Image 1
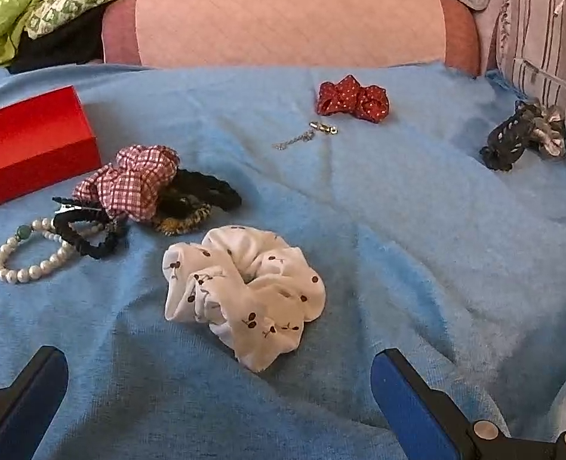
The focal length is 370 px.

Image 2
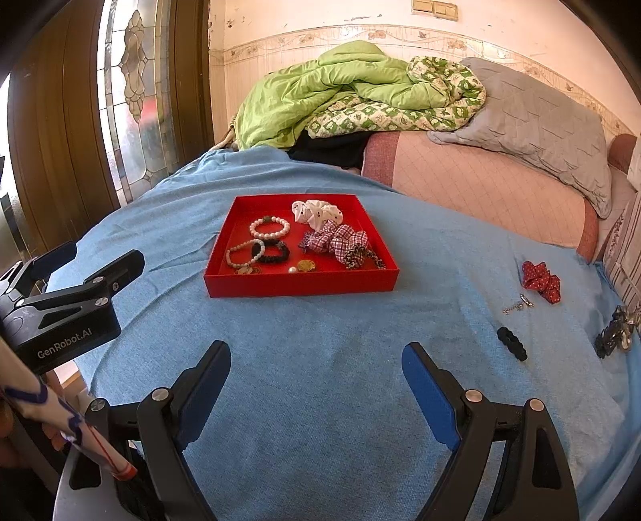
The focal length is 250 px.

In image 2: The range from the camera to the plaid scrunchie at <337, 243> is 13.0 inches.
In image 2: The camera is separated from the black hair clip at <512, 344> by 8.1 inches.
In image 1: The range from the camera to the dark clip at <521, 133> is 14.5 inches.
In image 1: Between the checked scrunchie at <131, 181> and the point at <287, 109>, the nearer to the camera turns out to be the checked scrunchie at <131, 181>.
